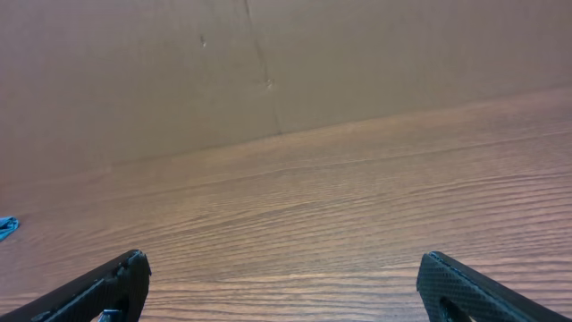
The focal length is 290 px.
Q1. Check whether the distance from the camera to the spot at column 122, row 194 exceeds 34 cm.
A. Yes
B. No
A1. A.

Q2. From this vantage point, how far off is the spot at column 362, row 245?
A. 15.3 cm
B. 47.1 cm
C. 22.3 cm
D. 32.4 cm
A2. D.

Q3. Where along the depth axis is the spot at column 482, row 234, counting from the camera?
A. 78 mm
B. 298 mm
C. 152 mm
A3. B.

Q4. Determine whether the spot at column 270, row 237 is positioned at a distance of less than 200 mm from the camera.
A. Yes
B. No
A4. B.

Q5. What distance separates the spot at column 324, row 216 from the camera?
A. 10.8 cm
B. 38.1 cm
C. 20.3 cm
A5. B.

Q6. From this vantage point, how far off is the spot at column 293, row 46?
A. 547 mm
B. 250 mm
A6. A.

